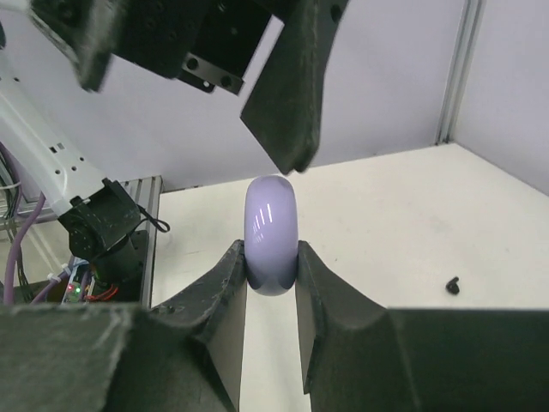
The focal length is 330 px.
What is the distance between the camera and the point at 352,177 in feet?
2.302

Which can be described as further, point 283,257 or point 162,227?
point 162,227

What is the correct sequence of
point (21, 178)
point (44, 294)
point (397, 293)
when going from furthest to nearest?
point (21, 178)
point (44, 294)
point (397, 293)

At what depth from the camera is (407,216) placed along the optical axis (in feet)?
1.895

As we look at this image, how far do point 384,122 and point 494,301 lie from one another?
52.4cm

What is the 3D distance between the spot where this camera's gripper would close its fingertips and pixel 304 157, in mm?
48

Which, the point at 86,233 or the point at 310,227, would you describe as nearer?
the point at 86,233

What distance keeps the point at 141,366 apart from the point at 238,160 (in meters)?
0.776

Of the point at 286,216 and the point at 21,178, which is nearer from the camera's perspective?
the point at 286,216

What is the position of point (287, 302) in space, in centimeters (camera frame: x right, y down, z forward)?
(1.6, 12.5, 44.3)

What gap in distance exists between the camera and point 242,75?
188 mm

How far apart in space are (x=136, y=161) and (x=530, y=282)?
74.6 cm

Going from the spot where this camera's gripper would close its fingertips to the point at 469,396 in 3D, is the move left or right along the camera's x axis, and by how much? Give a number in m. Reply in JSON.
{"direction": "right", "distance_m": 0.018}

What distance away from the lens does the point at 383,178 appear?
69.0cm

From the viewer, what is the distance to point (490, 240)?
0.514 m

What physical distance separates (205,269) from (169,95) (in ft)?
1.261

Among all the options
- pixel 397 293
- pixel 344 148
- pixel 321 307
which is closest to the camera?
pixel 321 307

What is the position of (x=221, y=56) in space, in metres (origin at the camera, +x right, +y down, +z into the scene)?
(-0.029, -0.082, 0.180)

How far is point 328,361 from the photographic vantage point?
0.063 metres

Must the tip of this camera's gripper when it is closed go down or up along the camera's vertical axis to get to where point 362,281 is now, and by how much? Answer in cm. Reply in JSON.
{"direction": "down", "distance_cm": 8.5}

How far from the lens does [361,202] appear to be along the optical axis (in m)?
0.621

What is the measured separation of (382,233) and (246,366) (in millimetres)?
302

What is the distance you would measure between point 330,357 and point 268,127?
10.3 cm

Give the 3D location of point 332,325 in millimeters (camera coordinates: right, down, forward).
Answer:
(10, 22, 62)

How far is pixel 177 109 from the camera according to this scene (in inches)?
27.57

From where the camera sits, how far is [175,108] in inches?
27.49

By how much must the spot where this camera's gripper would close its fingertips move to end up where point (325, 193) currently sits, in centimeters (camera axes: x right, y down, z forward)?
(9.9, -4.6, 50.6)
